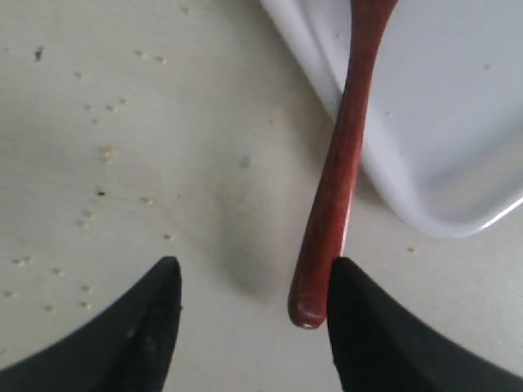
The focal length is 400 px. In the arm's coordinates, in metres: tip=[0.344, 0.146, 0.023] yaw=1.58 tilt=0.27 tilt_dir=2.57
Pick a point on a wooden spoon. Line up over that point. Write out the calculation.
Wooden spoon: at (324, 238)
Spot straight below the gripper: (243, 252)
Gap right in the image ~ 0.023 m
Gap up in the image ~ 0.012 m
Image right, in the arm's axes = (cos(yaw), sin(yaw)) = (cos(1.58), sin(1.58)) = (-0.009, 1.000)
Image up, in the arm's axes = (-sin(yaw), cos(yaw)) = (-1.000, -0.009)
Move = gap right * image right + gap up * image up = 0.023 * (-0.009, 1.000) + 0.012 * (-1.000, -0.009) = (-0.012, 0.023) m
Target = tip + move = (0.344, 0.146) + (-0.012, 0.023) = (0.332, 0.169) m
Distance to move = sqrt((-0.012)**2 + 0.023**2) = 0.026 m
Lined up before moving (within 0.02 m)? 0.026 >= 0.02, so no
